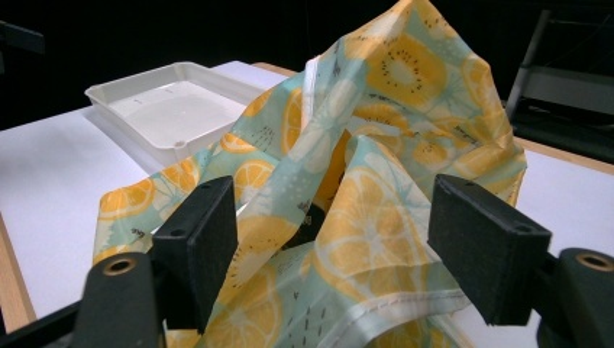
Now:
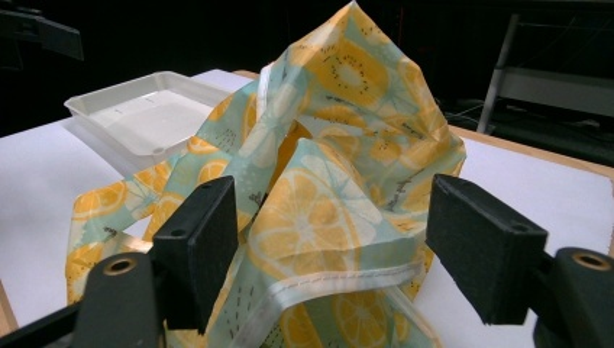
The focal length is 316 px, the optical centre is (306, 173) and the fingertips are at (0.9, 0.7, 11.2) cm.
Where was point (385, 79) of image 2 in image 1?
[443, 77]
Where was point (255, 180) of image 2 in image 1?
[305, 187]
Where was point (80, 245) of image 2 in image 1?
[106, 248]
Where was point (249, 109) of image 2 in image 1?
[291, 106]
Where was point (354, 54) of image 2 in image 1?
[409, 49]
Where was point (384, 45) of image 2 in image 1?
[450, 40]
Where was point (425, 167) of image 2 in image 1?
[480, 175]
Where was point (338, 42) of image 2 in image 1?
[400, 35]
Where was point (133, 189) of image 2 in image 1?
[161, 187]
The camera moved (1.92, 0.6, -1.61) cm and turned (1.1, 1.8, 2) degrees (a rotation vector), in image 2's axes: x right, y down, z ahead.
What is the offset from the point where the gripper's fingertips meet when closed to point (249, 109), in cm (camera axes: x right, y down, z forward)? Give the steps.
Match in image 1: (291, 106)
Lens distortion: small
Without the rotation = (291, 106) rotated by (-1.1, -1.8, -2) degrees = (279, 113)
Shift in x = 279 - 249 = 30 px
Pixels from centre = 279 - 306 = -27 px
Depth = (focal length · move right - pixels from centre · move ahead) / shift = (316 · 1.92 - (-27) · (-1.61)) / 30 = (606.72 - 43.47) / 30 = 563.25 / 30 = 18.8 cm
Right of the camera = (x - centre x) · depth / focal length = (249 - 306) · 18.8 / 316 = -3.4 cm
Down from the camera = (y - centre y) · depth / focal length = (109 - 173) · 18.8 / 316 = -3.8 cm
Offset = (right, down, depth) - fingertips = (-3.4, -3.8, 18.8) - (0.9, 0.7, 11.2) = (-4.3, -4.5, 7.6) cm
Would the fingertips close on that exact spot? no
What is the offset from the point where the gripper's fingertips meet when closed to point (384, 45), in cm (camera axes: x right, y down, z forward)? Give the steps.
Match in image 1: (450, 40)
Lens distortion: small
Without the rotation = (450, 40) rotated by (-1.1, -1.8, -2) degrees = (433, 44)
Shift in x = 433 - 384 = 49 px
Pixels from centre = 433 - 306 = 127 px
Depth = (focal length · move right - pixels from centre · move ahead) / shift = (316 · 1.92 - 127 · (-1.61)) / 49 = (606.72 - (-204.47)) / 49 = 811.19 / 49 = 16.6 cm
Right of the camera = (x - centre x) · depth / focal length = (384 - 306) · 16.6 / 316 = 4.1 cm
Down from the camera = (y - centre y) · depth / focal length = (45 - 173) · 16.6 / 316 = -6.7 cm
Offset = (right, down, depth) - fingertips = (4.1, -6.7, 16.6) - (0.9, 0.7, 11.2) = (3.2, -7.4, 5.4) cm
Would the fingertips close on that exact spot? no
